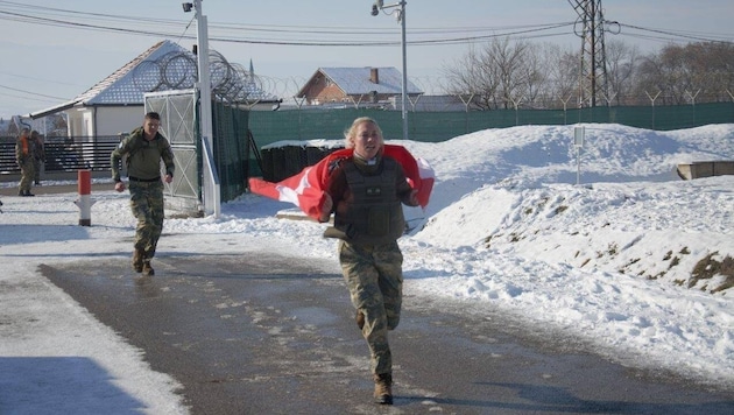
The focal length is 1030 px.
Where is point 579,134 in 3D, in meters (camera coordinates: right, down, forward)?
(4.81, -1.65, 23.25)

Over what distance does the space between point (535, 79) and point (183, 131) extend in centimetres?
6140

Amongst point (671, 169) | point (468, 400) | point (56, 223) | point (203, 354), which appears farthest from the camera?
point (671, 169)

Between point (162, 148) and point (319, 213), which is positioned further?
point (162, 148)

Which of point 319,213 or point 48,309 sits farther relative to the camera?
point 48,309

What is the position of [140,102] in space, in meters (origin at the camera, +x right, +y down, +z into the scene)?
(-10.58, -4.92, 47.94)

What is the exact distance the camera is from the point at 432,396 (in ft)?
21.8

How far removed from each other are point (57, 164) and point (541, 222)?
2933 cm

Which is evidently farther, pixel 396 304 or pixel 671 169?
pixel 671 169

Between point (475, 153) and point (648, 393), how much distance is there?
21.4 m

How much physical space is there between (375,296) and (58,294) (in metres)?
5.68

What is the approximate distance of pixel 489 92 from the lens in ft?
208

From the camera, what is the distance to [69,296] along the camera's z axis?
35.9ft

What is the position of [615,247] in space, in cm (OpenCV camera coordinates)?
(285, 46, 1176)

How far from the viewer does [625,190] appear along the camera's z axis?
14.3m

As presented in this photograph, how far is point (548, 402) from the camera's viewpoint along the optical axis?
6426 mm

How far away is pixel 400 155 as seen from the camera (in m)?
6.98

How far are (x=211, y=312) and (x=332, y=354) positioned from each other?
7.57 ft

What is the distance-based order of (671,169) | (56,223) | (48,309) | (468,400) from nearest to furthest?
(468,400)
(48,309)
(56,223)
(671,169)

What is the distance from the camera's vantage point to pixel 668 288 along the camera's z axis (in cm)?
998

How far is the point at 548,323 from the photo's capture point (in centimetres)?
891

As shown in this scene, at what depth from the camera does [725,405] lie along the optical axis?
20.6 ft

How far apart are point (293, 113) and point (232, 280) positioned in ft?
70.1
